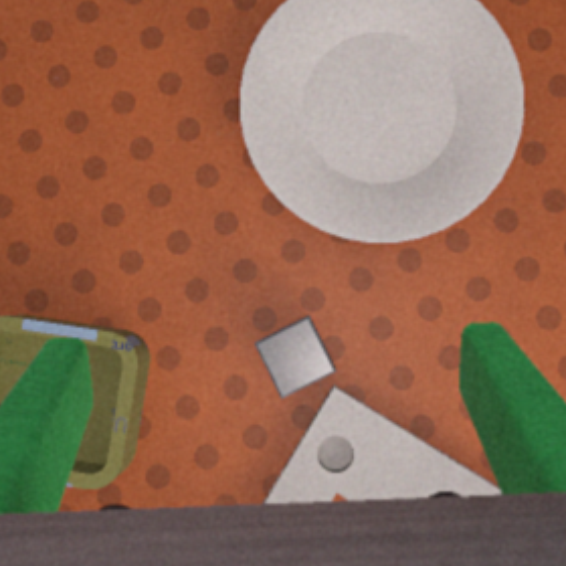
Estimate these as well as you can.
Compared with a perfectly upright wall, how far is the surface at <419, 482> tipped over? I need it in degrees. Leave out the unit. 90
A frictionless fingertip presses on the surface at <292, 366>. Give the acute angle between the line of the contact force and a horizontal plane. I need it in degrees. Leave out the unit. 90
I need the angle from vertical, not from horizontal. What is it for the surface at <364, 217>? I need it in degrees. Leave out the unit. 72
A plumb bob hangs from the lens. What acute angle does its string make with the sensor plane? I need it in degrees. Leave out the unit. 87
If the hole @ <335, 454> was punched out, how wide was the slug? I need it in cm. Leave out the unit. 1.8
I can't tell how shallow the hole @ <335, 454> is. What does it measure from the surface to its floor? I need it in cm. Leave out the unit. 0.8
